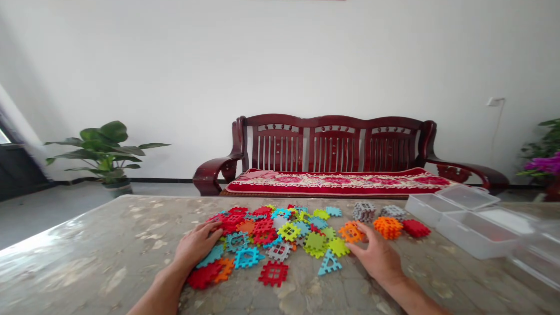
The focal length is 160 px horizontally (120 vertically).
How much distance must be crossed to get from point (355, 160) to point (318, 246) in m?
1.17

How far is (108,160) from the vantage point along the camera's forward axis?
5.007 ft

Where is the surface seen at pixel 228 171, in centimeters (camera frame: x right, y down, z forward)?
(-37.1, 14.1, 121.5)

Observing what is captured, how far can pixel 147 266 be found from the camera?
1.222 feet

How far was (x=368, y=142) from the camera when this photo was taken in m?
1.33

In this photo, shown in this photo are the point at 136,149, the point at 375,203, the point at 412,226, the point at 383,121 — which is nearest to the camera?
the point at 412,226

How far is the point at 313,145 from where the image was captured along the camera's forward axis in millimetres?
1375

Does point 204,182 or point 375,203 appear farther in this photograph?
point 204,182

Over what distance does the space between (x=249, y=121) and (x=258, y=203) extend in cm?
106.9

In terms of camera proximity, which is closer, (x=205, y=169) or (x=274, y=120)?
(x=205, y=169)

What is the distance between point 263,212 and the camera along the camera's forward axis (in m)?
0.52

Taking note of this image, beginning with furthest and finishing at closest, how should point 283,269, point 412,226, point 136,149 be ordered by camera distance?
1. point 136,149
2. point 412,226
3. point 283,269

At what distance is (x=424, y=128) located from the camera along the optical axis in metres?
1.24

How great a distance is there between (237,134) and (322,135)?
729 millimetres

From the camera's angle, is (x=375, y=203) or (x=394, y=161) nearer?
(x=375, y=203)

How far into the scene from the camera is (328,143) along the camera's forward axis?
136.9 centimetres

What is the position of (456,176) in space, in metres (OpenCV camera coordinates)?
(1.275, 0.181, 0.980)

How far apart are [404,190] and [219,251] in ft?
3.40

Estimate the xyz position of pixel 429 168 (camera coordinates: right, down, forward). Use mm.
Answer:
(1312, 123, 1222)

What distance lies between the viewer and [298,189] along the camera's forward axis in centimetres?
93.1

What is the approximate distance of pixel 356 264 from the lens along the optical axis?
327mm

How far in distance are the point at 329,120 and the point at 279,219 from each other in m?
1.19

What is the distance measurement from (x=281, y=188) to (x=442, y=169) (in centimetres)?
129.4
